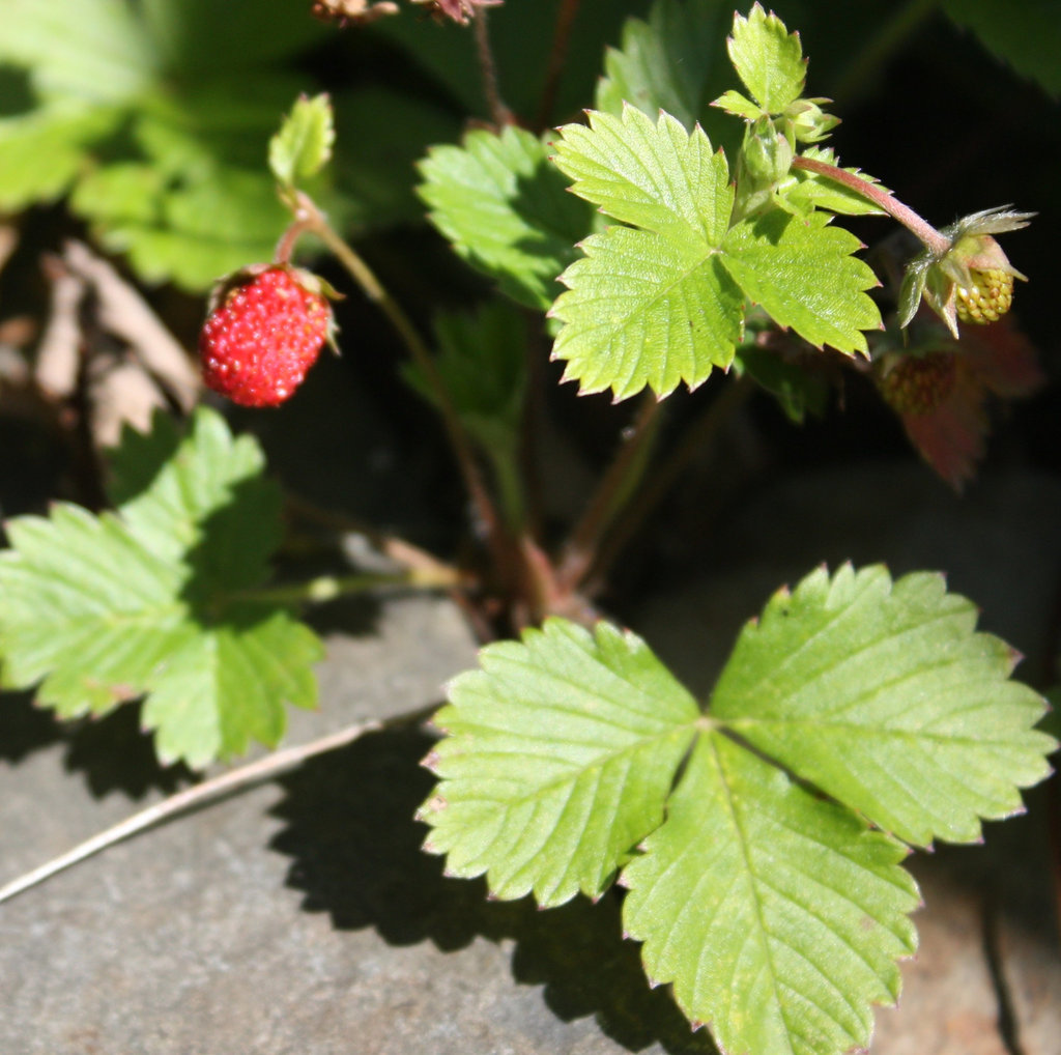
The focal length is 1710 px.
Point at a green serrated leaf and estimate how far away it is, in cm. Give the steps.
Position in the image: (651, 267)
Edges: (644, 115), (659, 395)
Size in the image = √((659 - 644)² + (395 - 115)²) = 280 px
Physical size ≈ 2.7 cm
Depth = focal length · physical size / size in the image = 1710 · 2.7 / 280 = 16.5 cm
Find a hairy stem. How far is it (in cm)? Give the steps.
Position in the image: (610, 494)
Edges: (566, 583), (657, 399)
Size in the image = √((657 - 566)² + (583 - 399)²) = 205 px
Physical size ≈ 2.5 cm
Depth = focal length · physical size / size in the image = 1710 · 2.5 / 205 = 20.9 cm
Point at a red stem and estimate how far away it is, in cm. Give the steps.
Position in the image: (881, 201)
Edges: (796, 158), (949, 246)
Size in the image = √((949 - 796)² + (246 - 158)²) = 177 px
Physical size ≈ 1.6 cm
Depth = focal length · physical size / size in the image = 1710 · 1.6 / 177 = 15.5 cm
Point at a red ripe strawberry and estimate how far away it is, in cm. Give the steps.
Position in the image: (263, 336)
Edges: (226, 395), (303, 275)
Size in the image = √((303 - 226)² + (395 - 275)²) = 143 px
Physical size ≈ 1.4 cm
Depth = focal length · physical size / size in the image = 1710 · 1.4 / 143 = 16.7 cm
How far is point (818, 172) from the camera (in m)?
0.160
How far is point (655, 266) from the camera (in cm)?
16.3
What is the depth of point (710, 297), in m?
0.163
